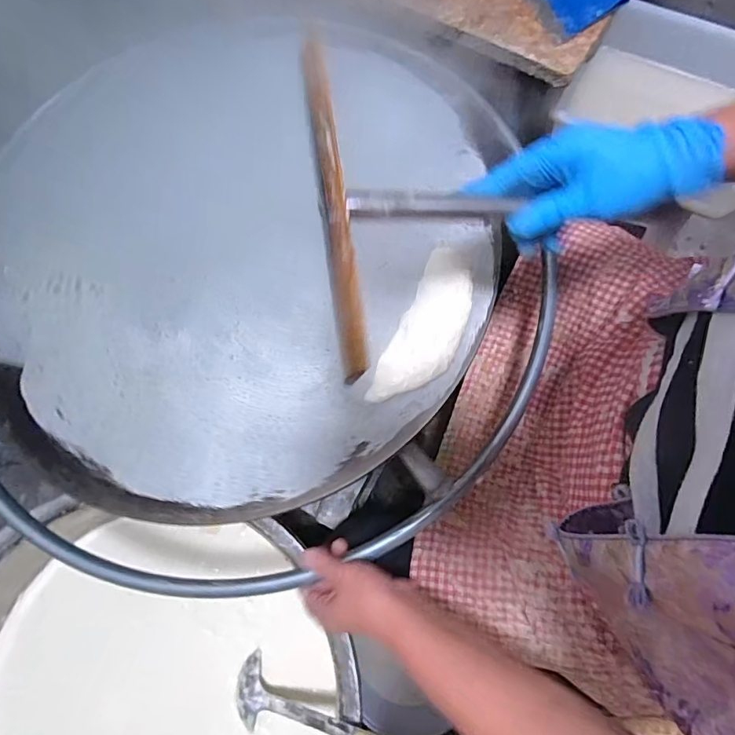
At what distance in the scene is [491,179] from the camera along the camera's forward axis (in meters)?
0.342

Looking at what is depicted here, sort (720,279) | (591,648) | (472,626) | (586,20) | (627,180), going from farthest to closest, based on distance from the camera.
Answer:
(586,20) → (472,626) → (591,648) → (627,180) → (720,279)

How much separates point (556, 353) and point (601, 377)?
116 millimetres

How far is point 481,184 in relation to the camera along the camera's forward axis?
1.144 ft

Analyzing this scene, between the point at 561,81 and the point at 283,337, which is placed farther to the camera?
the point at 561,81

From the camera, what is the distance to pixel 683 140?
0.972 feet

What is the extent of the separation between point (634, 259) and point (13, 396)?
682mm

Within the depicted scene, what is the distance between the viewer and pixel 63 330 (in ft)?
1.625

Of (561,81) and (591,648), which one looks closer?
(591,648)

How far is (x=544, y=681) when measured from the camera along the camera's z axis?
312mm

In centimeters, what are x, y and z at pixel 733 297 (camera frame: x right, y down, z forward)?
(19.2, -3.6, 22.6)

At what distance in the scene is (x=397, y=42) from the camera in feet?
2.035

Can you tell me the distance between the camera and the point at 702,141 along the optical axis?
293mm

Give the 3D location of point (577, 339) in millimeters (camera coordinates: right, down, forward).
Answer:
(262, -33, 547)

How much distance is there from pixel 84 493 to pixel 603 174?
516 mm

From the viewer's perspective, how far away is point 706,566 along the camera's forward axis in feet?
0.622

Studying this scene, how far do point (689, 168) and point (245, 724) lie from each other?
2.519ft

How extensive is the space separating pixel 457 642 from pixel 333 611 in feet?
0.363

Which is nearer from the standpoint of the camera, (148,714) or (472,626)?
(472,626)

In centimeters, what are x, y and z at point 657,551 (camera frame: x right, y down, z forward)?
(14.5, 9.2, 21.5)

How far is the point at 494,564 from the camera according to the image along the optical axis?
45.0 cm

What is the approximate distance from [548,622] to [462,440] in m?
0.212

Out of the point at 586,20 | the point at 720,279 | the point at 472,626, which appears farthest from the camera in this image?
the point at 586,20
